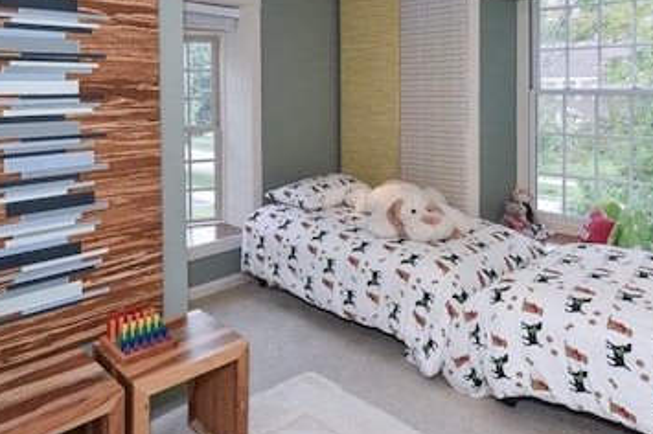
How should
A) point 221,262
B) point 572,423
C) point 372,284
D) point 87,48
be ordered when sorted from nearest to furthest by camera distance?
1. point 87,48
2. point 572,423
3. point 372,284
4. point 221,262

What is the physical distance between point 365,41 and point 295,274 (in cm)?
207

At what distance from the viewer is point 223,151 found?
4544 millimetres

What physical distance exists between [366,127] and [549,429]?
2808 millimetres

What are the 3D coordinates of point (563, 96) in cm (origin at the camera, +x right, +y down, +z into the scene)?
(172, -88, 445)

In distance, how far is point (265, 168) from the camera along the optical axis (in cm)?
448

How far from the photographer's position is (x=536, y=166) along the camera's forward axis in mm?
4671

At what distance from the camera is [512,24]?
4.52 m

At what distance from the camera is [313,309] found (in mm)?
3950

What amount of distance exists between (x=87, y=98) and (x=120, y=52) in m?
0.23

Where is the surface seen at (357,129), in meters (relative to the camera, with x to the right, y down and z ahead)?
(0.25, -0.72, 4.88)

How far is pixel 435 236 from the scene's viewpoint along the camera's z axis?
3467 millimetres

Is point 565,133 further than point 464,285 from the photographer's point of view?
Yes

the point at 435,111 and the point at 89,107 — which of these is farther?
the point at 435,111

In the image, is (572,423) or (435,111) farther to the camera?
(435,111)

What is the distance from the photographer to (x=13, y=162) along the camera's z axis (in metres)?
1.93

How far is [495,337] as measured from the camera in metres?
2.65

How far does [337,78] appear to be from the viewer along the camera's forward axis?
196 inches

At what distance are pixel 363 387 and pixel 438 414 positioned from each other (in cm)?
40

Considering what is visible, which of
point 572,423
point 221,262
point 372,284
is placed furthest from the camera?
point 221,262

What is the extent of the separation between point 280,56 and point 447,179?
156 centimetres

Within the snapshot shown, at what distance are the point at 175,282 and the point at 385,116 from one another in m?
2.66

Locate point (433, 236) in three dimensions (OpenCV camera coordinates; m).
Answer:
(0.60, 0.11, 3.46)
